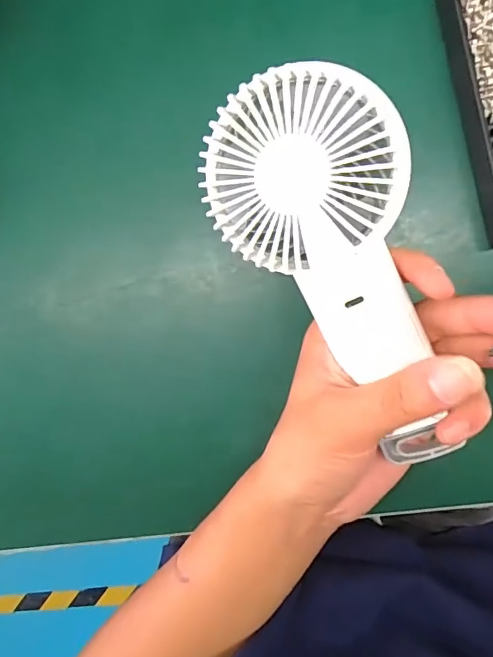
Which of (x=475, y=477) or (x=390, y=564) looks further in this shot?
(x=390, y=564)

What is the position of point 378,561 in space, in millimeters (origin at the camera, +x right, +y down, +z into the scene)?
(89, 158, 325)

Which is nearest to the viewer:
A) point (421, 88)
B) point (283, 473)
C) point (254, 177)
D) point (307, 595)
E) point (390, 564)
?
point (254, 177)

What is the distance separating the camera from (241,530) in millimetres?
246

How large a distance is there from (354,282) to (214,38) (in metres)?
0.18

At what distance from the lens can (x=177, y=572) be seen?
0.867ft

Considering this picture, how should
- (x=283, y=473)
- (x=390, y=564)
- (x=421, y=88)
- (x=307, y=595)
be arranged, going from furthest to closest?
(x=390, y=564) > (x=307, y=595) > (x=421, y=88) > (x=283, y=473)

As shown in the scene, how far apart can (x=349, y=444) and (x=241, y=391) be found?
97 millimetres

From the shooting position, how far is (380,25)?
10.23 inches

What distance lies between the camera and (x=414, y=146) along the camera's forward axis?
0.27 metres

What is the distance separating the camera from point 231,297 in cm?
28.1

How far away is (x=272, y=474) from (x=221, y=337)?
0.09m

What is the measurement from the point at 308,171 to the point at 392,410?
0.10 meters

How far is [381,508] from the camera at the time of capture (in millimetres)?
282

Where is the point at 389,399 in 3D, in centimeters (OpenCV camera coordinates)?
(5.5, 2.7, 18.4)

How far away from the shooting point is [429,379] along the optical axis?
0.17 metres

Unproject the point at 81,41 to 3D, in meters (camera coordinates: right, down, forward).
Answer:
(-0.096, -0.166, 0.276)

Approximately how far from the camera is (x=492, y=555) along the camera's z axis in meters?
0.33

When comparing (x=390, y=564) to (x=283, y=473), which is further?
(x=390, y=564)

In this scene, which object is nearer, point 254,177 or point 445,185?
point 254,177

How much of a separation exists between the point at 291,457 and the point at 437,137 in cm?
18.9

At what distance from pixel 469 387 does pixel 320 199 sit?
0.09m

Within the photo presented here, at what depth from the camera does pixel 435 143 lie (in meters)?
0.26
